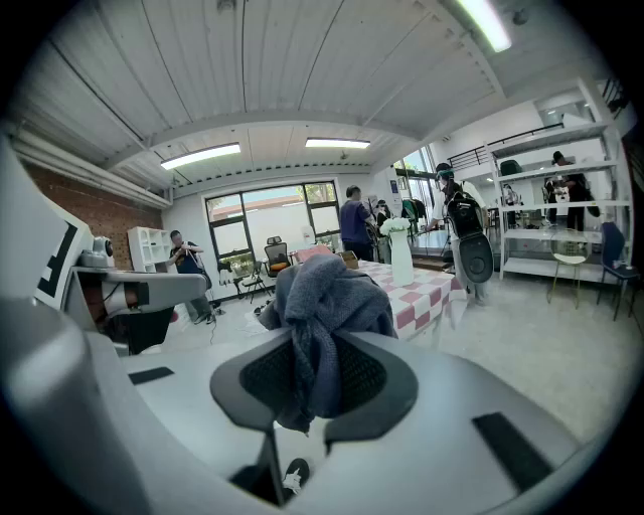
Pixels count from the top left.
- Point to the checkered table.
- (x=427, y=288)
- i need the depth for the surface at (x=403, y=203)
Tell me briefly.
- The camera is 4.62 meters from the surface at (x=403, y=203).
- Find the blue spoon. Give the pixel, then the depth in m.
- The camera can't see the blue spoon from here.
